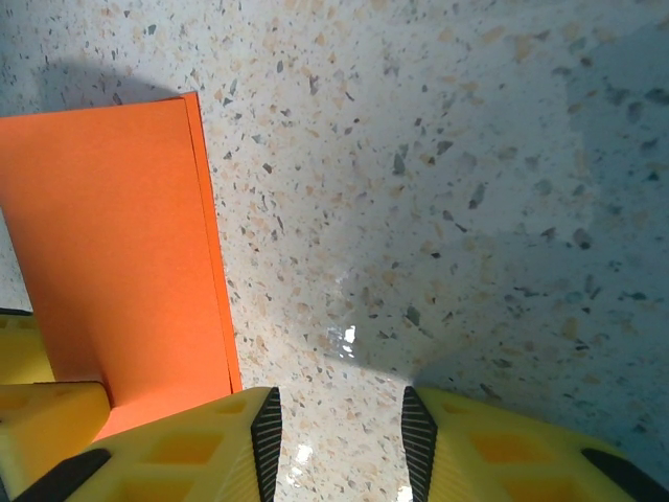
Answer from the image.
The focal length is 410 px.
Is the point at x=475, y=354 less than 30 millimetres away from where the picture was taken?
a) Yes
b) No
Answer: b
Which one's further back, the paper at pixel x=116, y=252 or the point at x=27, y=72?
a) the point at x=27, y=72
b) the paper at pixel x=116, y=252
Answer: a
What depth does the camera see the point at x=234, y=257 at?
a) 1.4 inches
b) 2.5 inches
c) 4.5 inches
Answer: c
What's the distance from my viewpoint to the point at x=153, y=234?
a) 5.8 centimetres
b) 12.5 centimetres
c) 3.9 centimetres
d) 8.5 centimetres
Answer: b
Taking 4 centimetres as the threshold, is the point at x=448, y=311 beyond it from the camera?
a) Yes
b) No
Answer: a
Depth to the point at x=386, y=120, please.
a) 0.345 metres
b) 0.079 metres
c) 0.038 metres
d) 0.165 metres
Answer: b
